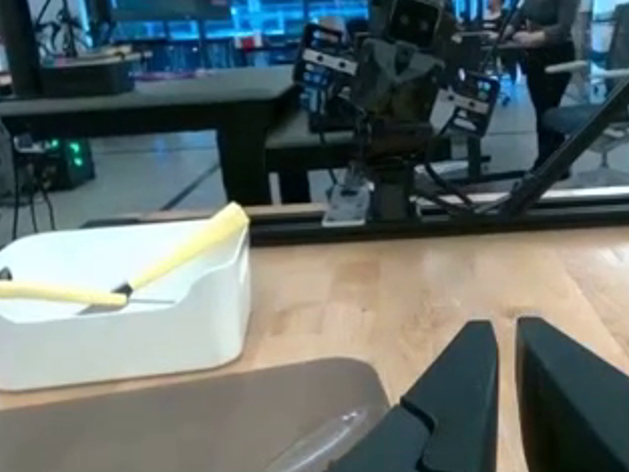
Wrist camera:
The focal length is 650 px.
How far away does point (388, 454) sit from the point where this was shot?
Answer:
0.063 m from the camera.
Please report the distance between the lens and point (330, 382).
Answer:
0.463 m.
What's the camera depth reading for point (348, 89)?
Answer:
The camera is 0.567 m from point (348, 89).
Estimate the camera's range to point (531, 380).
Answer:
Close to 0.086 m.
I'd like the distance from the camera to point (29, 17).
Answer:
Close to 1.139 m.
What's the length of the vector from point (615, 300) to point (388, 454)?
Answer:
Around 0.531 m.
Depth estimate for point (53, 430), please.
Answer:
0.458 m, roughly.
Point (615, 300): less than 0.7 m from camera? (Y/N)
Answer:
Y
